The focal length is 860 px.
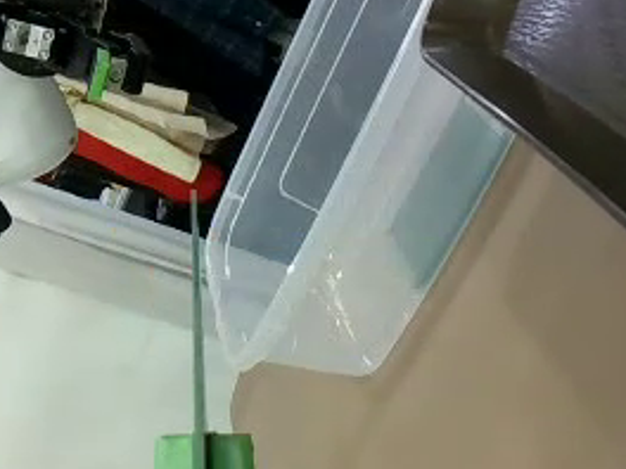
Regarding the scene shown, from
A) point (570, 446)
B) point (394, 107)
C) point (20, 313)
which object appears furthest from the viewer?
point (20, 313)

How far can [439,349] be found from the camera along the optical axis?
52.7 centimetres

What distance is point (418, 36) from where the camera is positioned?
445 mm

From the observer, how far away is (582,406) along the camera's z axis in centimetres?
39.0

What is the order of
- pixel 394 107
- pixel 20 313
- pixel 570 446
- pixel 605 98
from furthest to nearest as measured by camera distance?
pixel 20 313
pixel 394 107
pixel 570 446
pixel 605 98

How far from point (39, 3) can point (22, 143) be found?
0.175 m

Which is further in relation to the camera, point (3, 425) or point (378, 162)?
point (3, 425)

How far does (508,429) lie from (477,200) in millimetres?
160

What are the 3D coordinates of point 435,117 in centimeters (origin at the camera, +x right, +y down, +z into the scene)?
(7.0, -6.6, 48.2)

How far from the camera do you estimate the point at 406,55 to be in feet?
1.490

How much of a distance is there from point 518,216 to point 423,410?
0.131 metres

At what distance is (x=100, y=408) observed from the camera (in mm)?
1850

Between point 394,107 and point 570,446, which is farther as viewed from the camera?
point 394,107

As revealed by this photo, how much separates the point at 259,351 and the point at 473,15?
0.777ft

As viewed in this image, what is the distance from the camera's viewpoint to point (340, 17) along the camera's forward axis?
633 mm

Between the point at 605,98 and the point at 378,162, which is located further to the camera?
the point at 378,162

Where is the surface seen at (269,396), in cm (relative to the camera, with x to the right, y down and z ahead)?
(-3.7, 14.3, 74.6)

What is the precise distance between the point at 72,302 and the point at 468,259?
1.354 m

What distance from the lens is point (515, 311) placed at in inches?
18.33

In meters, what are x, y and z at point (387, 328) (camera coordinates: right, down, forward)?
(0.050, 0.061, 0.560)

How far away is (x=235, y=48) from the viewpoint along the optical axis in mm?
1680

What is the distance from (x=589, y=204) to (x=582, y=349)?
0.258 ft

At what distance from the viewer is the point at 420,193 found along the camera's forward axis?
0.508 metres
